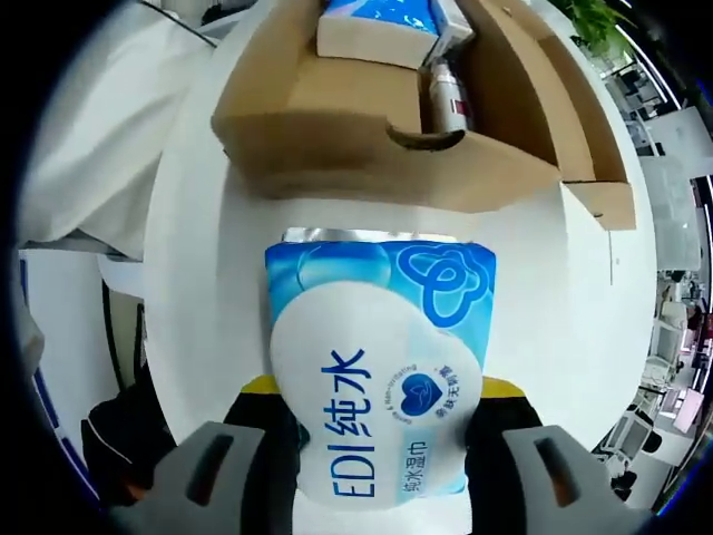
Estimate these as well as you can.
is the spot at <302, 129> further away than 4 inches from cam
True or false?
False

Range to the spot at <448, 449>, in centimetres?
I'd say 6.7 centimetres.

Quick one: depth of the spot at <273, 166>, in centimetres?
About 9.4 centimetres.

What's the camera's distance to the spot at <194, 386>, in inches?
Roughly 5.0 inches from the viewpoint.

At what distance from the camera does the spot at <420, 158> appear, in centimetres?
The camera is 8.9 centimetres from the spot at <420, 158>.

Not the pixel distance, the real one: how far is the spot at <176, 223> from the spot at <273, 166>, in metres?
Around 0.110 metres.

